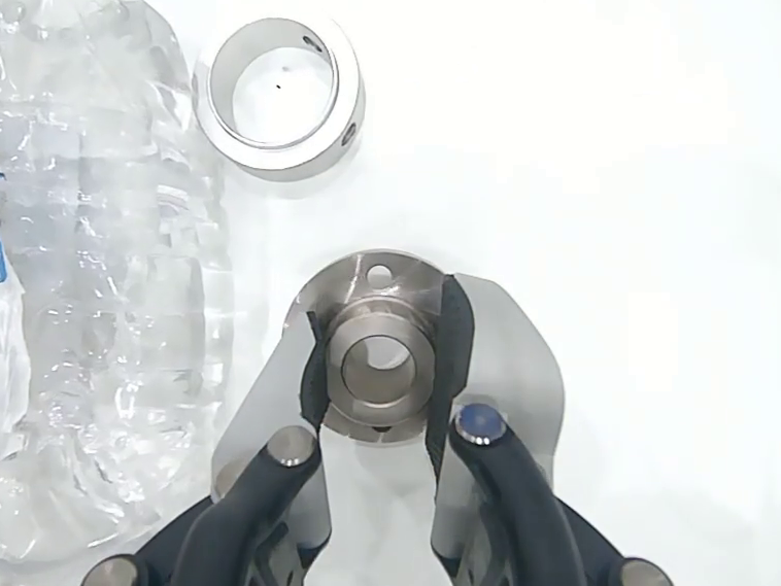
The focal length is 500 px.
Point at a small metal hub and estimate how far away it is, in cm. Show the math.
Position in the image: (375, 305)
Endpoints: (352, 437), (372, 251)
Apparent size = √((372 - 352)² + (437 - 251)²) = 187 px
Actual size ≈ 4.8 cm
Distance = focal length × actual size / apparent size = 500 × 4.8 / 187 = 12.8 cm
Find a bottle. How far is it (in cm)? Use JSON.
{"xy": [55, 305], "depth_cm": 12.1}
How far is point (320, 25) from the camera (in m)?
0.141
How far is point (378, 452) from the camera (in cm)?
15.5
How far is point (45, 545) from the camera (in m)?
0.124
